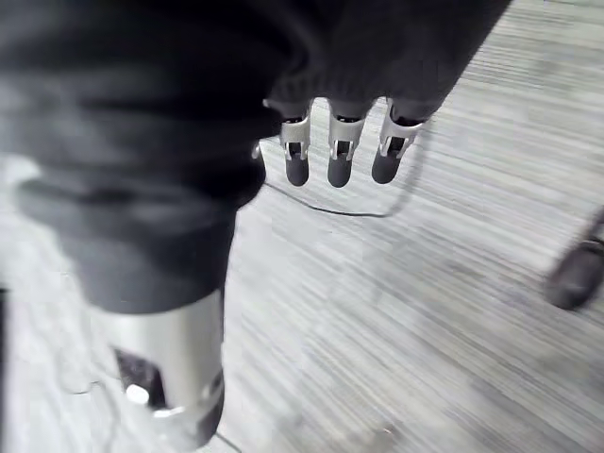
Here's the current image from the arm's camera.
Please tell me the depth of the point at (x=179, y=257) as seen from the camera. Measure in mm. No need to be exact. Answer: It's about 60 mm away.
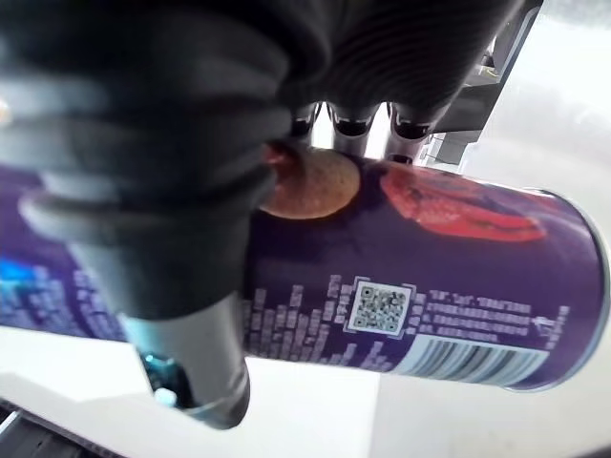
Please tell me the depth of the point at (x=257, y=204) as seen from the camera. Measure in mm. No need to be exact. Answer: It's about 63 mm away.
